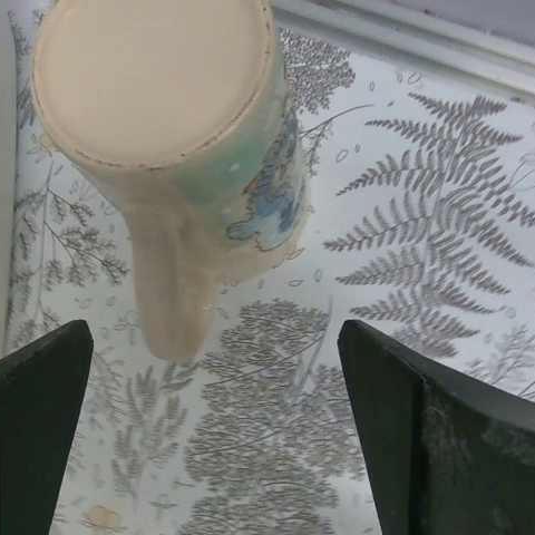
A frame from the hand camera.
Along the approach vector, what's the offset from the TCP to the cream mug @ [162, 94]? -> Around 4.2 cm.
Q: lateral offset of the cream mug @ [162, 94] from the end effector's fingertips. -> Left by 1.5 cm.
